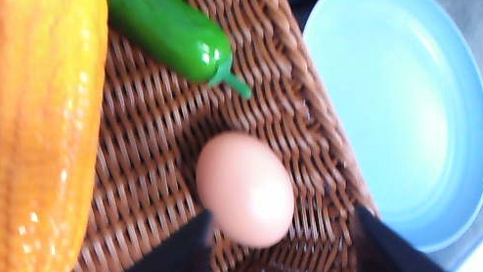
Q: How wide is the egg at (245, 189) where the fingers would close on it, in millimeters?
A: Around 43 millimeters, I'd say.
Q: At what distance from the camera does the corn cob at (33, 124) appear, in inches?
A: It's about 6.3 inches away.
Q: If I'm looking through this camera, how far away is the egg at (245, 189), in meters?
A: It's about 0.210 meters away.
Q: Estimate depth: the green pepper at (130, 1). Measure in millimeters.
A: Looks like 208 millimeters.
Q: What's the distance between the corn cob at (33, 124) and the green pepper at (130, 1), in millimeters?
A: The distance is about 77 millimeters.
